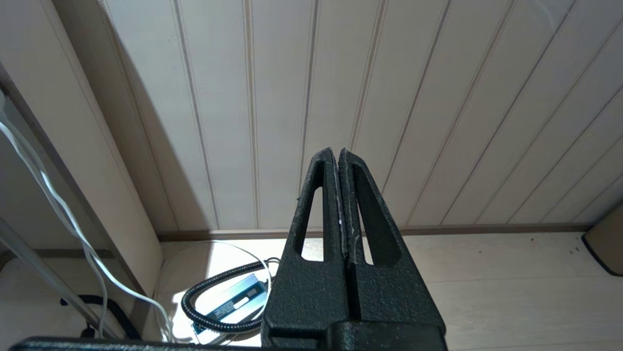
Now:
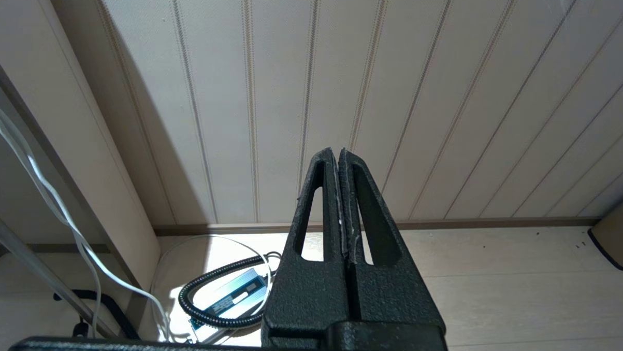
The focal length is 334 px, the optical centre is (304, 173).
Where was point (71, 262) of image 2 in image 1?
[77, 267]
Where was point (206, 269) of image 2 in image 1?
[208, 275]
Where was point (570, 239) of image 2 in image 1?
[564, 245]
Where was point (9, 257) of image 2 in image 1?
[16, 263]
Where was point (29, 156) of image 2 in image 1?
[42, 172]
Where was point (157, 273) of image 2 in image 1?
[160, 279]
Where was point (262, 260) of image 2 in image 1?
[262, 266]
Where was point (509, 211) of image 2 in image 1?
[505, 218]
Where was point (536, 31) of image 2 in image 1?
[527, 47]
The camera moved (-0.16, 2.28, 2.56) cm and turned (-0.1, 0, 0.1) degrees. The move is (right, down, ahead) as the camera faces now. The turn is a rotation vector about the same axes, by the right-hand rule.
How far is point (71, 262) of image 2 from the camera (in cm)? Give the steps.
In image 1: (77, 267)
Lens distortion: small
Without the rotation = (77, 267) rotated by (0.1, 0, -0.1) degrees = (77, 267)
Parallax in x = 77 - 71 = 6 px, too small to triangulate
Estimated depth: about 102.8 cm
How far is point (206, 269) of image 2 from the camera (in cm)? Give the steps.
In image 1: (208, 275)
Lens distortion: small
Without the rotation = (208, 275) rotated by (0.1, 0, -0.1) degrees = (208, 275)
Parallax in y = 275 - 269 = 6 px, too small to triangulate
Estimated depth: about 103.7 cm
